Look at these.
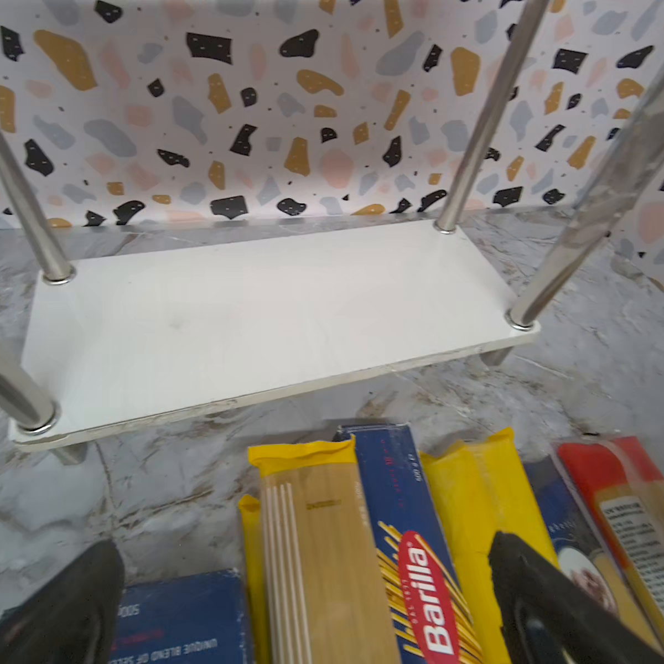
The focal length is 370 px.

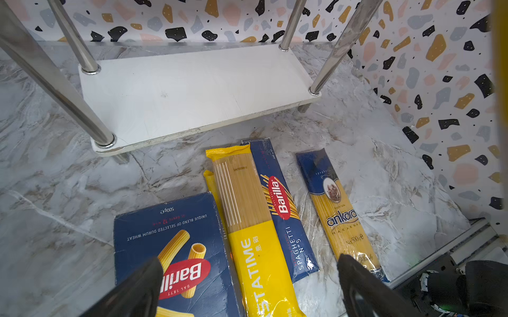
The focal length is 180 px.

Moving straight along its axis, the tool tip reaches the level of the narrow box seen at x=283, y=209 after 20.3 centimetres.
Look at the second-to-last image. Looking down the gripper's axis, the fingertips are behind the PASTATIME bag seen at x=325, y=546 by 11.3 centimetres.
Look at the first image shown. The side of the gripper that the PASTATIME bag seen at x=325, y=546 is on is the right.
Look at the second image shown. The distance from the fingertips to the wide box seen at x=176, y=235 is 19.6 centimetres.
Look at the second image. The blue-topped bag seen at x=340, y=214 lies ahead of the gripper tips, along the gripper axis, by 22.7 centimetres.
